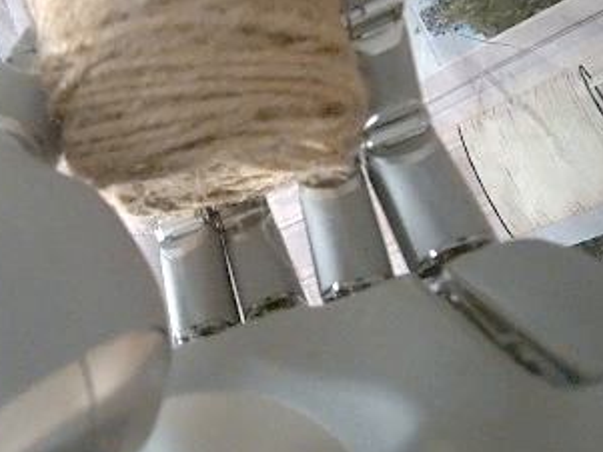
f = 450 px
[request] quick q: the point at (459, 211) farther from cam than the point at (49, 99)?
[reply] Yep.
